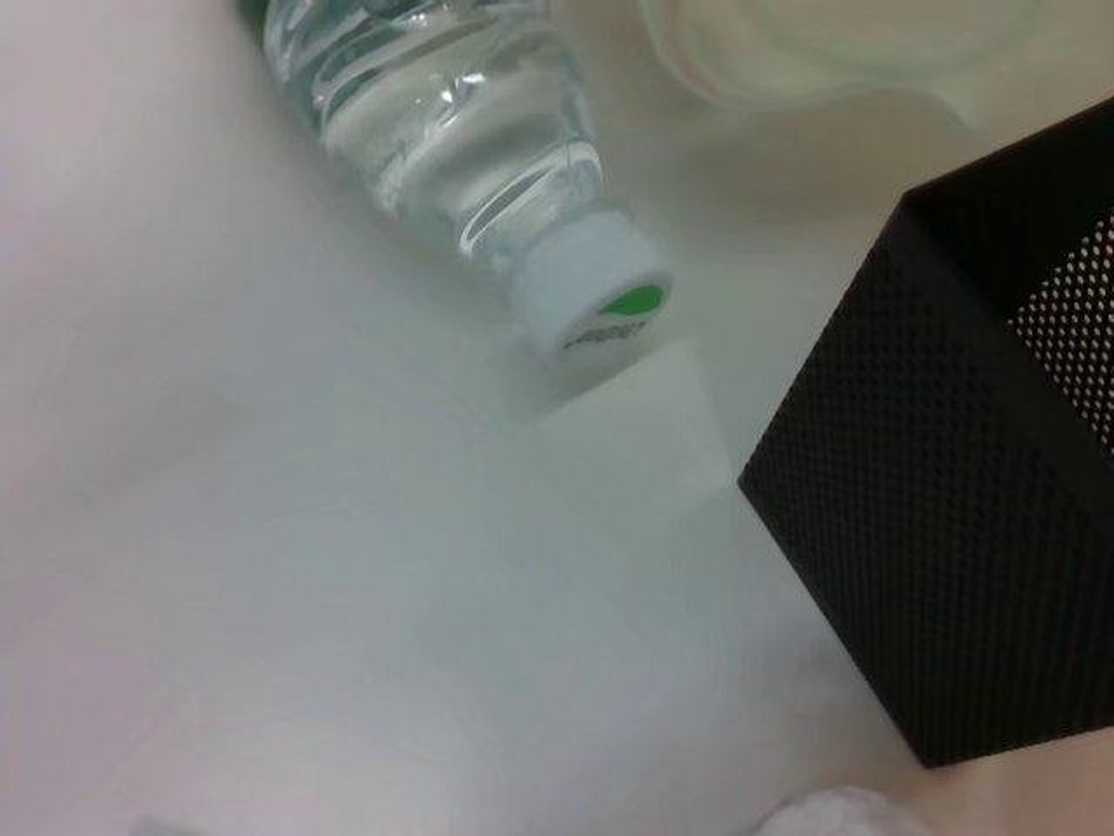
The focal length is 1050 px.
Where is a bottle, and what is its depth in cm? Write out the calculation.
Location: (446, 103)
Edge pixels: (378, 203), (586, 104)
Span in the image = sqrt((586 - 378)^2 + (203 - 104)^2) = 230 px
Physical span ≈ 5.0 cm
Depth = focal length * physical span / span in the image = 1050 * 5.0 / 230 = 22.8 cm
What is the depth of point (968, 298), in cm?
13.1
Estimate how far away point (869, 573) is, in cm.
19.5
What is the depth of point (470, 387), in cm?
24.3
